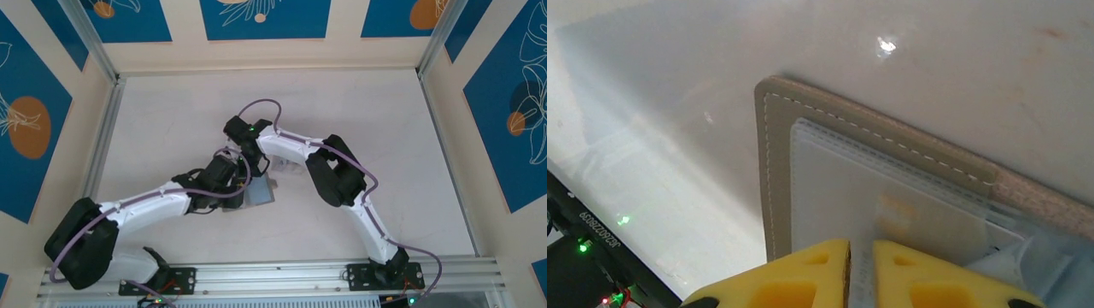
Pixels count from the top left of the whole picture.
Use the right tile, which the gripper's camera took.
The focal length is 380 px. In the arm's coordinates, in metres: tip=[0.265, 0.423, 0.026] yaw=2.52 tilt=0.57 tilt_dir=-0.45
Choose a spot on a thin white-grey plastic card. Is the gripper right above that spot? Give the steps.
Thin white-grey plastic card: at (877, 197)
Where the gripper would land: (876, 236)
Error right in the image ≈ 0.000 m
Error up in the image ≈ 0.014 m
Image right, in the arm's axes = (cos(yaw), sin(yaw)) = (cos(2.52), sin(2.52)) = (-0.813, 0.582)
Image up, in the arm's axes = (-sin(yaw), cos(yaw)) = (-0.582, -0.813)
Move = error right * image right + error up * image up = 0.000 * (-0.813, 0.582) + 0.014 * (-0.582, -0.813) = (-0.008, -0.011) m
New position = tip + move = (0.265, 0.423) + (-0.008, -0.011) = (0.257, 0.412) m
Length of the move = sqrt((-0.008)^2 + (-0.011)^2) = 0.014 m
Lined up (within 0.02 m)? 0.014 < 0.02, so yes
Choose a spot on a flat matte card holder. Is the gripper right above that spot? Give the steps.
Flat matte card holder: at (775, 168)
Where the gripper would land: (876, 236)
Error right in the image ≈ -0.035 m
Error up in the image ≈ 0.007 m
Image right, in the arm's axes = (cos(yaw), sin(yaw)) = (cos(2.52), sin(2.52)) = (-0.813, 0.582)
Image up, in the arm's axes = (-sin(yaw), cos(yaw)) = (-0.582, -0.813)
Move = error right * image right + error up * image up = -0.035 * (-0.813, 0.582) + 0.007 * (-0.582, -0.813) = (0.024, -0.026) m
New position = tip + move = (0.265, 0.423) + (0.024, -0.026) = (0.289, 0.397) m
Length of the move = sqrt(0.024^2 + (-0.026)^2) = 0.035 m
Lined up (within 0.02 m)? 0.035 >= 0.02, so no
